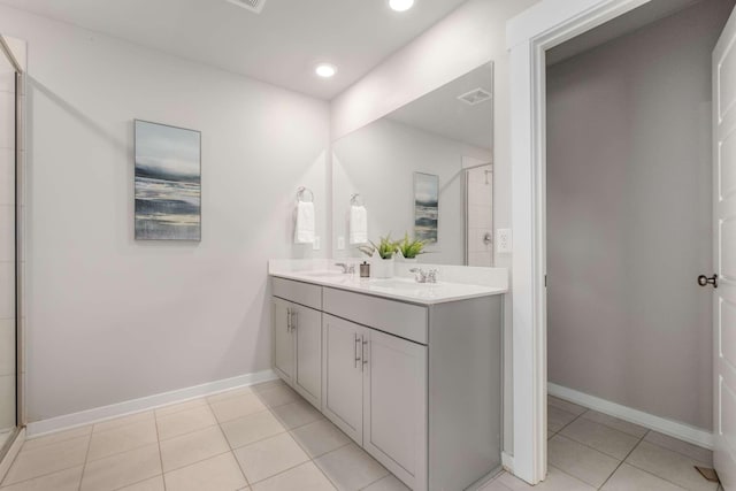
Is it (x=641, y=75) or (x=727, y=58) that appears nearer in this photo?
(x=727, y=58)

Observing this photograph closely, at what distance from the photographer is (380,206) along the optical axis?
261 centimetres

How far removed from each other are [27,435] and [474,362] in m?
2.54

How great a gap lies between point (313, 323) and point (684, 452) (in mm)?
2138

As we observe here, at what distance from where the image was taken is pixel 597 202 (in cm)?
230

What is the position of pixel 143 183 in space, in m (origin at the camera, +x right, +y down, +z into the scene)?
(-1.51, -0.42, 2.30)

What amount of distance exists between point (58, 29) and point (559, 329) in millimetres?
3821

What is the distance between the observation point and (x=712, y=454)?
69.8 inches

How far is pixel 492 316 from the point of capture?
1653 mm

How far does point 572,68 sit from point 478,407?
7.71ft

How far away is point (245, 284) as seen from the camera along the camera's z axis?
274 centimetres

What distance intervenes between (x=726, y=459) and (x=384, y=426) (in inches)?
57.8

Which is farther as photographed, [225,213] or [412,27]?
[225,213]

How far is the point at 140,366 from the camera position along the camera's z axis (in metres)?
2.32

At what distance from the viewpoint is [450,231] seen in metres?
2.08

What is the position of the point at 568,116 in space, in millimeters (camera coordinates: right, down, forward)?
(1432, -919, 2445)

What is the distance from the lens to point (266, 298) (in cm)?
285

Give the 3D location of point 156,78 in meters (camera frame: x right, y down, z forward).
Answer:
(-1.47, -1.16, 2.38)

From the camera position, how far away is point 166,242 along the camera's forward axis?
2.41 meters

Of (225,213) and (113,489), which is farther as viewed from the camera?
(225,213)

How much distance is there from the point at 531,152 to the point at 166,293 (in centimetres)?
246
